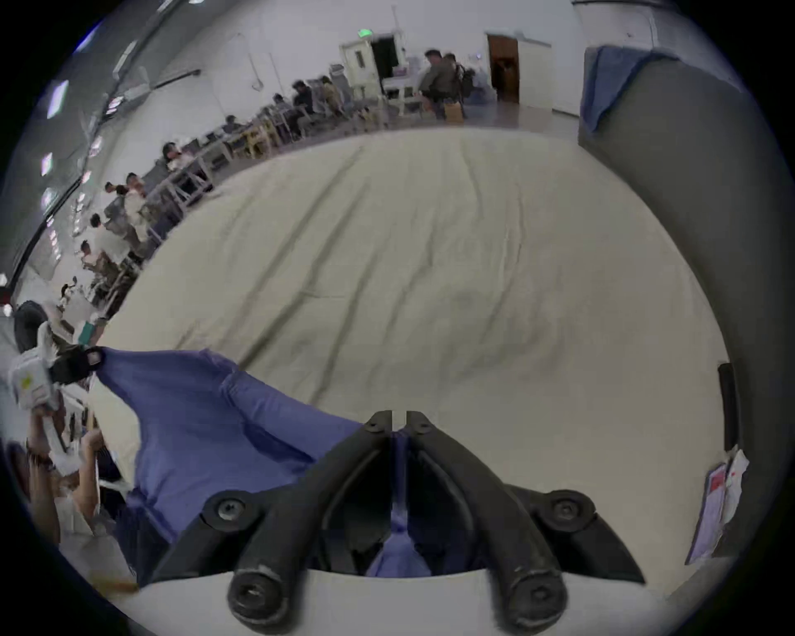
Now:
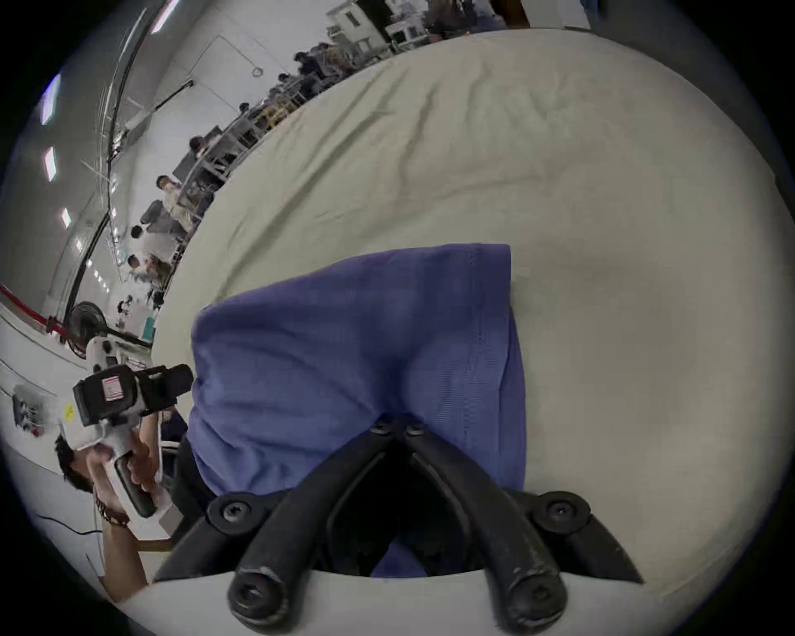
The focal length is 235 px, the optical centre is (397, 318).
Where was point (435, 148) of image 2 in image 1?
[335, 413]
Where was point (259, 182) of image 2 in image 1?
[202, 290]
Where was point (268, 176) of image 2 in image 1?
[209, 293]
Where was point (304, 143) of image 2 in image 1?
[245, 270]
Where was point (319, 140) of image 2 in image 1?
[256, 285]
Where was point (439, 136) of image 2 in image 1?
[342, 395]
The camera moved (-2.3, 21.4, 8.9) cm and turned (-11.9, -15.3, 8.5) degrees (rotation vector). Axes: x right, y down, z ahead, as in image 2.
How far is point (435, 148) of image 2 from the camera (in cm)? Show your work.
Same point in image 1: (335, 413)
Lens distortion: too large to triangulate
Depth ≈ 18.0 cm
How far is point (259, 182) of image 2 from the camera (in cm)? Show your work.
Same point in image 1: (202, 290)
Lens distortion: too large to triangulate
Depth ≈ 43.2 cm
